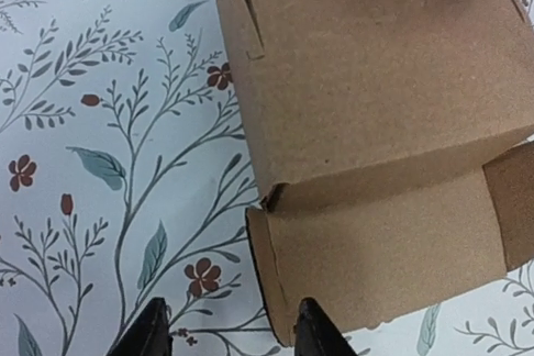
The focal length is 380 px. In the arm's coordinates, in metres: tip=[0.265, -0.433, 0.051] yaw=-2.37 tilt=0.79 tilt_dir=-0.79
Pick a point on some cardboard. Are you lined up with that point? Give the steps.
Cardboard: pixel (390, 66)
Going straight down, the gripper lands at: (235, 298)
Gap right in the picture ≈ 0.045 m
Gap up in the picture ≈ 0.068 m
Picture right, in the arm's axes = (cos(yaw), sin(yaw)) = (cos(-2.37), sin(-2.37)) = (-0.717, -0.697)
Picture up, in the arm's axes = (-sin(yaw), cos(yaw)) = (0.697, -0.717)
Move = gap right * picture right + gap up * picture up = 0.045 * (-0.717, -0.697) + 0.068 * (0.697, -0.717) = (0.015, -0.080) m
Goal = tip + move = (0.265, -0.433) + (0.015, -0.080) = (0.280, -0.513) m
Distance to move = sqrt(0.015^2 + (-0.080)^2) = 0.081 m
Lined up (within 0.02 m)? 0.081 >= 0.02, so no
